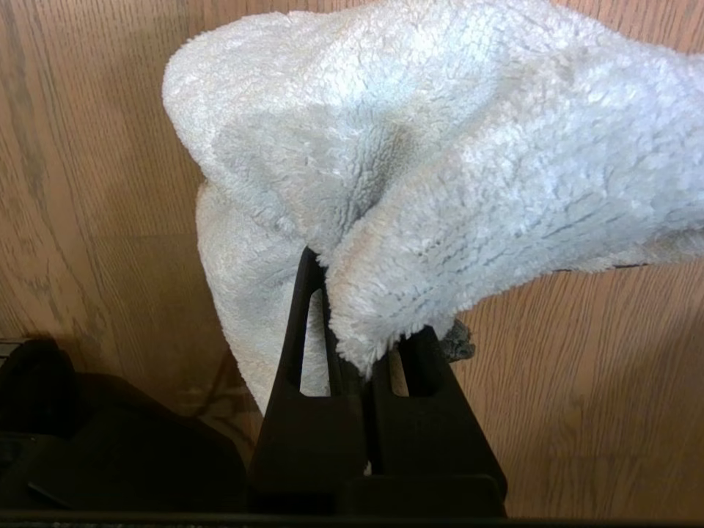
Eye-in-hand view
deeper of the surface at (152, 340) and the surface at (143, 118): The surface at (152, 340).
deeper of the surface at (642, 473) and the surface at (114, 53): The surface at (642, 473).
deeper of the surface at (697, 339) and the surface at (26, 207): The surface at (697, 339).
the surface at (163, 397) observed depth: 535 mm.
